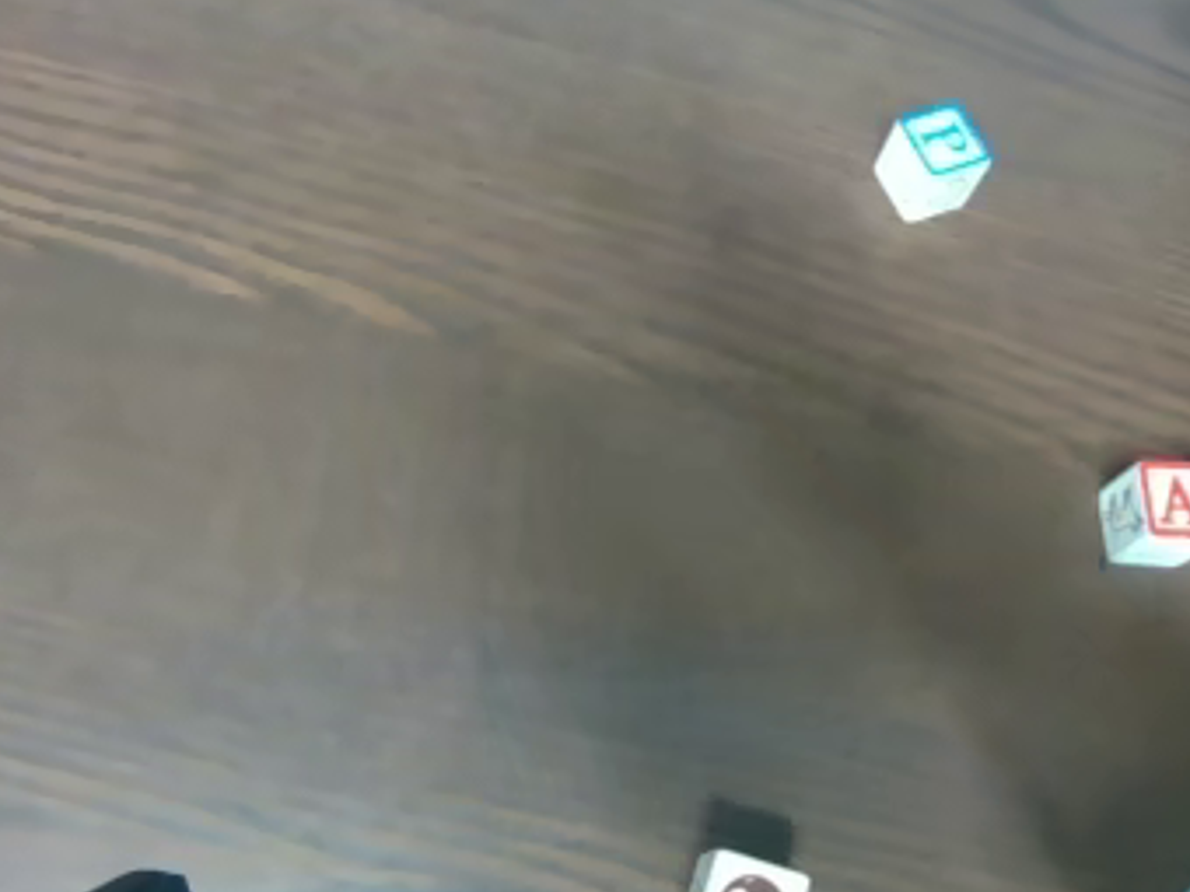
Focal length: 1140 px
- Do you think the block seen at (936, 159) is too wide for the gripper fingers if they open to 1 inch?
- Yes
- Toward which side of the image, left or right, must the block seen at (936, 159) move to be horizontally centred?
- Left
